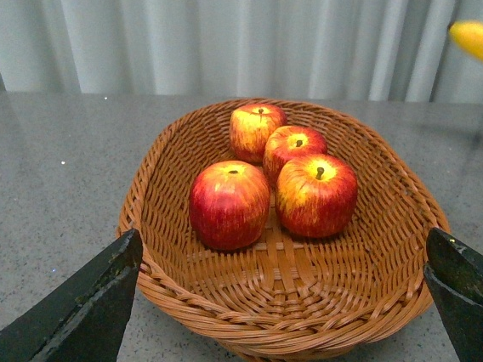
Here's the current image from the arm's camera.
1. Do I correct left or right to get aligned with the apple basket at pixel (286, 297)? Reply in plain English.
Relative to the gripper, the apple basket at pixel (286, 297) is on the right.
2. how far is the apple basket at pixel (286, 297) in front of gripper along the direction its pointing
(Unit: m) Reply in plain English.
To be level with the apple basket at pixel (286, 297), the gripper must still advance 0.088 metres.
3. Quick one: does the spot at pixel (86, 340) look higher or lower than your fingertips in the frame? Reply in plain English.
In the frame, the spot at pixel (86, 340) appears lower than the fingertips.
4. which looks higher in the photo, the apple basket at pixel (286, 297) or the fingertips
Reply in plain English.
In the photo, the fingertips appear higher than the apple basket at pixel (286, 297).
